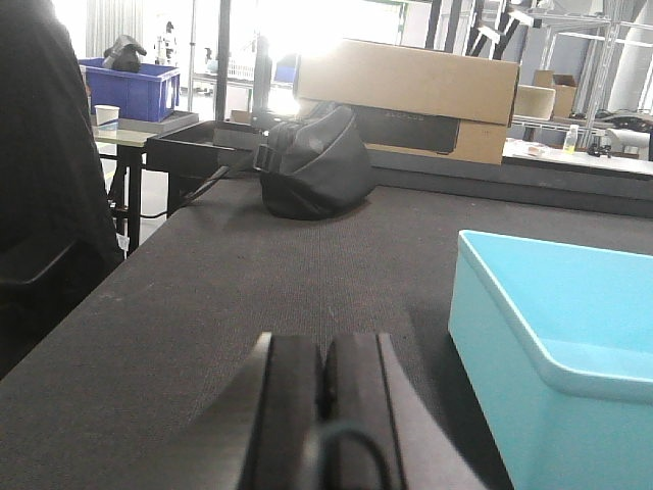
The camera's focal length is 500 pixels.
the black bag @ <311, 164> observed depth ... 85 centimeters.
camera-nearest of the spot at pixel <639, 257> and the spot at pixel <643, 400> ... The spot at pixel <643, 400>.
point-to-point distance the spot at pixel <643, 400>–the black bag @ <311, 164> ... 63 centimeters.
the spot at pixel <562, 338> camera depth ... 50 centimeters.
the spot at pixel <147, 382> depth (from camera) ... 37 centimeters.
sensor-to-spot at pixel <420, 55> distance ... 124 centimeters.
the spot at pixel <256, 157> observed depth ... 81 centimeters.
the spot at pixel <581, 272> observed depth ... 48 centimeters.
